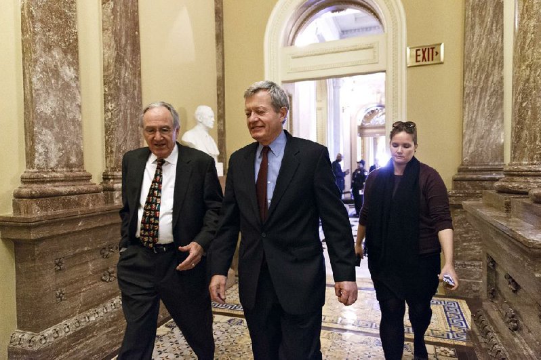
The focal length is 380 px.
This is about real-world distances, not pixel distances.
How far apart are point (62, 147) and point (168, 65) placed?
192 cm

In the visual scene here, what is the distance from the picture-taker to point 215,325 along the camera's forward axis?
139 inches

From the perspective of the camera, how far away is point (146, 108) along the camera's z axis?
2.21m

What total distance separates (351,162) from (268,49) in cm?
1402

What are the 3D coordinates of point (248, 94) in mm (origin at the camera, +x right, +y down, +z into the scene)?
(-103, -401, 1780)

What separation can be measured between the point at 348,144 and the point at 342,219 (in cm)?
1741

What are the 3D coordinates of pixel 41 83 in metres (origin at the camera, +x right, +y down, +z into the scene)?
(-1.67, -0.70, 2.77)

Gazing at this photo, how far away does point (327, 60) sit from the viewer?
526cm

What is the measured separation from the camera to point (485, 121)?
4.30 meters

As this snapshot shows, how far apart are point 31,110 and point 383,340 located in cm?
284

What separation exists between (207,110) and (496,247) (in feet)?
11.4

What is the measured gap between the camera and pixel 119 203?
3440 mm

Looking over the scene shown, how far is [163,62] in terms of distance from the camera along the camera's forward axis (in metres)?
4.39

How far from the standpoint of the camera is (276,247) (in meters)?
1.74

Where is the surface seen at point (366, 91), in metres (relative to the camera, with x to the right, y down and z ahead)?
(4.56, -4.19, 18.00)

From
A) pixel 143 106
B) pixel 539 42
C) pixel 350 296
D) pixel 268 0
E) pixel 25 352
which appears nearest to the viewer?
pixel 350 296

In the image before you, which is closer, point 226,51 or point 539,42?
point 539,42

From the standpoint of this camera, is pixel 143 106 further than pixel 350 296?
Yes

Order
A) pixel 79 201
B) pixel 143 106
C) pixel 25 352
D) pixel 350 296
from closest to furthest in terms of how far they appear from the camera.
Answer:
pixel 350 296 → pixel 25 352 → pixel 79 201 → pixel 143 106

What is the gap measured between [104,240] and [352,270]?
7.57ft

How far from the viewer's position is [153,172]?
2.29 m

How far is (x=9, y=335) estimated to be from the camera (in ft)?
8.60

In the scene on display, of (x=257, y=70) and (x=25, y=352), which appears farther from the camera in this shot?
(x=257, y=70)
